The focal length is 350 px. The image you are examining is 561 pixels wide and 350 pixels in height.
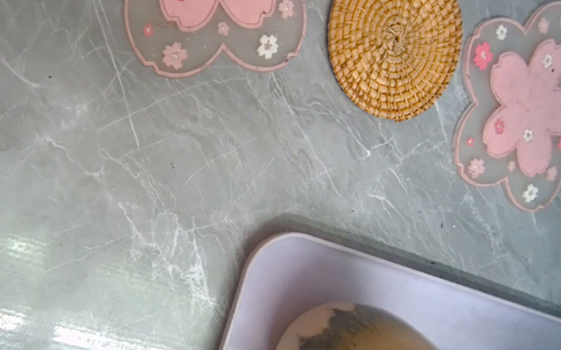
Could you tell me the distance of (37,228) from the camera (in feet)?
0.589

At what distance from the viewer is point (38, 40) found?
0.582ft

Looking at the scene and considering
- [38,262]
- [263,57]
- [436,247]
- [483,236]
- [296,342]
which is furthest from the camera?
[483,236]

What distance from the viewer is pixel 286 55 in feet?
0.825

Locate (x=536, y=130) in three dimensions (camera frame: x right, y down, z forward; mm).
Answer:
(199, -31, 363)

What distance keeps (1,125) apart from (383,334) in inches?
9.49

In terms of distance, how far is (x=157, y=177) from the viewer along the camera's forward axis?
8.41 inches

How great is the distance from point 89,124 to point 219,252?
115 millimetres

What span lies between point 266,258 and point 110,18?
0.577ft

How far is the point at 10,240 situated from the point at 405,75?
0.286 meters

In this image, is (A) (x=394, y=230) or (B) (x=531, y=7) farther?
(B) (x=531, y=7)

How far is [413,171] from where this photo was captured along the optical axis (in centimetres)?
30.8

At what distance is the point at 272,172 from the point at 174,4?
119 millimetres

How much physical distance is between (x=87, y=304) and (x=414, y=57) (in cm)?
27.8

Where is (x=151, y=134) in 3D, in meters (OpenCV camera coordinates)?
(-0.081, -0.024, 0.210)

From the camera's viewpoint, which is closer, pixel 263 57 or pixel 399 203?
pixel 263 57

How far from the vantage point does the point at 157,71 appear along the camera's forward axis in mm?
209

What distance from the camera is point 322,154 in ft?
0.886

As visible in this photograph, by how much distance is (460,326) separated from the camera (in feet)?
1.111

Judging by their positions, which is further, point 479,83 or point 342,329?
point 479,83

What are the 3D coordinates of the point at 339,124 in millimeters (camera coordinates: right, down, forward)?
(38, -33, 275)

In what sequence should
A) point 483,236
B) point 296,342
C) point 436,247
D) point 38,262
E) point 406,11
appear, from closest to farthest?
point 38,262 → point 296,342 → point 406,11 → point 436,247 → point 483,236

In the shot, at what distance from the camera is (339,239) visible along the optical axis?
28.1 cm
